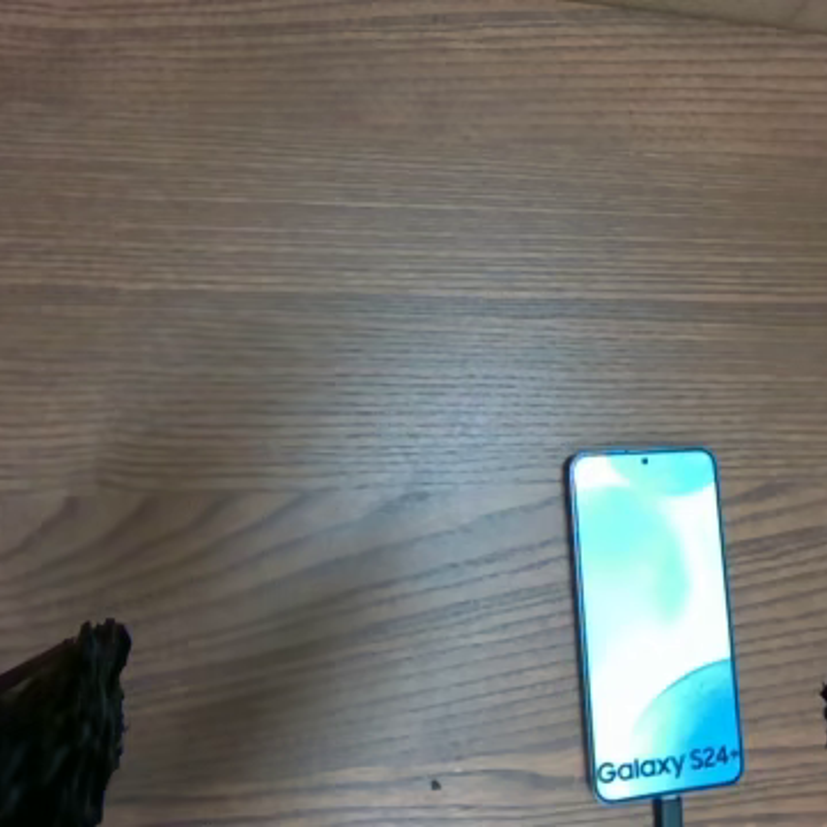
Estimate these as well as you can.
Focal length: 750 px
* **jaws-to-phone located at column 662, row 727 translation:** 8.2 centimetres to the right, then 20.7 centimetres down, then 17.3 centimetres forward
